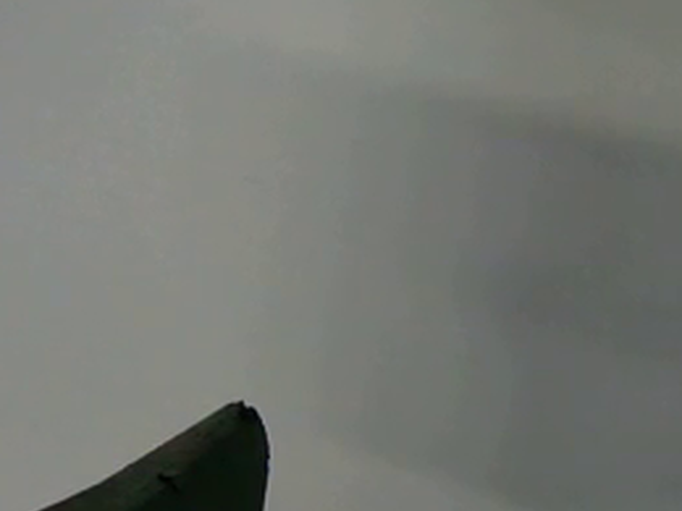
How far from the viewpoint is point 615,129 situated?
8.53 inches

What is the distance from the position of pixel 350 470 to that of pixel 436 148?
0.287ft

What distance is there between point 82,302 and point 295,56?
0.100 m

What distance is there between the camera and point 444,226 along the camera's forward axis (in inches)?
9.55

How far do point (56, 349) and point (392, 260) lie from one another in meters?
0.115

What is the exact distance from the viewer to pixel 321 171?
0.258 m

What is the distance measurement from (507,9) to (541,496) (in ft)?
0.372

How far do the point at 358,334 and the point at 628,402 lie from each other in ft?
0.231

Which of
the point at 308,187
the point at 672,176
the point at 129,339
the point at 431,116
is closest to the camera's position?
the point at 672,176

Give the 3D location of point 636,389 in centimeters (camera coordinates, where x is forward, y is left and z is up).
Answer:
(22.4, -6.6, -3.0)

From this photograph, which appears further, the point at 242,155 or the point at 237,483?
the point at 242,155

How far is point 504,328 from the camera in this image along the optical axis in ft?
0.783

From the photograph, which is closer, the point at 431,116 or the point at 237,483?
the point at 237,483

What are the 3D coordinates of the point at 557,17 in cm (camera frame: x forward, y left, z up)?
(22.0, -4.6, 5.2)

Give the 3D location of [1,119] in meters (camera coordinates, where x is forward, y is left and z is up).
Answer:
(0.310, 0.092, 0.038)

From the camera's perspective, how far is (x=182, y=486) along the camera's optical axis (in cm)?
11.8

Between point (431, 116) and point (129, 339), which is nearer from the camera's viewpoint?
point (431, 116)

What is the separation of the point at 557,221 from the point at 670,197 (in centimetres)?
2.7

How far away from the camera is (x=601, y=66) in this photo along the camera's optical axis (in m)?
0.216

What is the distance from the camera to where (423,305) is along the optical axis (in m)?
0.249

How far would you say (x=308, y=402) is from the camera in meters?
0.272

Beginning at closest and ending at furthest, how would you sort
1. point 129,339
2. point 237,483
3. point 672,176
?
point 237,483 < point 672,176 < point 129,339

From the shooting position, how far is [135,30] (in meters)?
0.280
